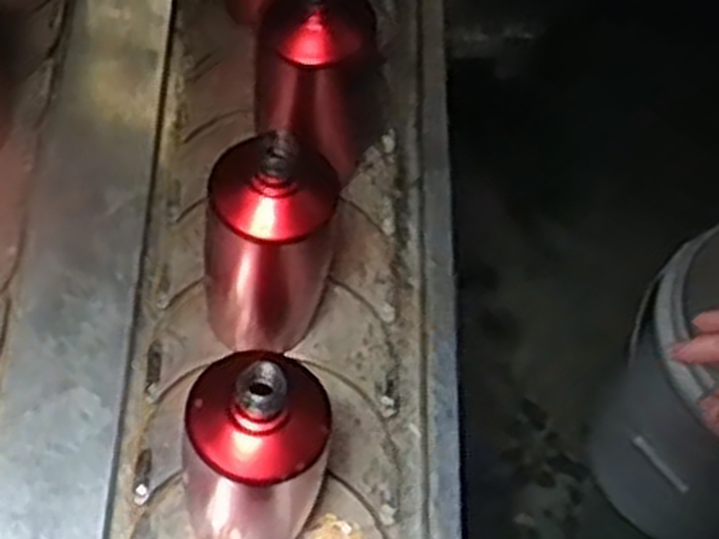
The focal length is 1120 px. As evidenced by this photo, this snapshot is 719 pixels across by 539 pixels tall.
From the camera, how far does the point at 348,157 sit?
2.766 feet

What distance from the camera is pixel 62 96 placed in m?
0.906

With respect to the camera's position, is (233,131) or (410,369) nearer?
(410,369)

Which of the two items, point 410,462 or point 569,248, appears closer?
point 410,462

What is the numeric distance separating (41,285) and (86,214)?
0.230ft

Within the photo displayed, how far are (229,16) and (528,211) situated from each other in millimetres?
860

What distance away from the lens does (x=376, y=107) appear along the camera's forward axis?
935mm

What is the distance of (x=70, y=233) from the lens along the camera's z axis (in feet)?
2.698

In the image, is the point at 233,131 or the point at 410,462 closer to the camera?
the point at 410,462

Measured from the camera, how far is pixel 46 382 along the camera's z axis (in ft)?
2.473

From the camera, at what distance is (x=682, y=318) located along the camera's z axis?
51.74 inches

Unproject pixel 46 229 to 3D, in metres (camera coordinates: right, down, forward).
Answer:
(-0.236, -0.031, 0.824)

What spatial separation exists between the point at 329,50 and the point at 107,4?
0.982 feet

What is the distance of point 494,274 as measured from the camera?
5.680ft

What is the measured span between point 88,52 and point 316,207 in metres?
0.352

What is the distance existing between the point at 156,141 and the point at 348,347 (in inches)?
9.49

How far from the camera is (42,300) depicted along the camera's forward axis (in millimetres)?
793

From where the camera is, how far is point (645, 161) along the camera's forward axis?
1651 mm

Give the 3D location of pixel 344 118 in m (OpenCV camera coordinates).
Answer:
(-0.013, -0.109, 0.828)

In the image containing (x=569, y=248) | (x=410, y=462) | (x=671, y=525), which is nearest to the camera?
(x=410, y=462)

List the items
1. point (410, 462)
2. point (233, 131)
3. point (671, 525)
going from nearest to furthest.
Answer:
point (410, 462) → point (233, 131) → point (671, 525)

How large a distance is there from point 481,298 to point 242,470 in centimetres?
113.0

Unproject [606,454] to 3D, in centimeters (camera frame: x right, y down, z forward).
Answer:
(30.0, 23.0, 146.4)
